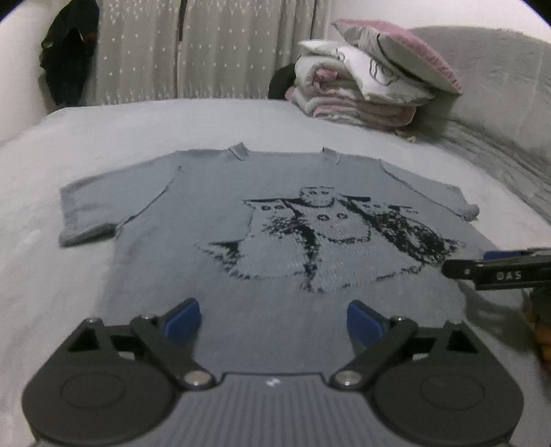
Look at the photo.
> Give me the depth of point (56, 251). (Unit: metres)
About 0.167 m.
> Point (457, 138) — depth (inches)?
About 28.4 in.
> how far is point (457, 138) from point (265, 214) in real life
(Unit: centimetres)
About 92.0 cm.
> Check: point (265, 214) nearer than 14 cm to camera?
No.
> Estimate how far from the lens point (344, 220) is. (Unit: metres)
About 0.250 m.
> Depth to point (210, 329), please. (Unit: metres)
About 0.137 m.
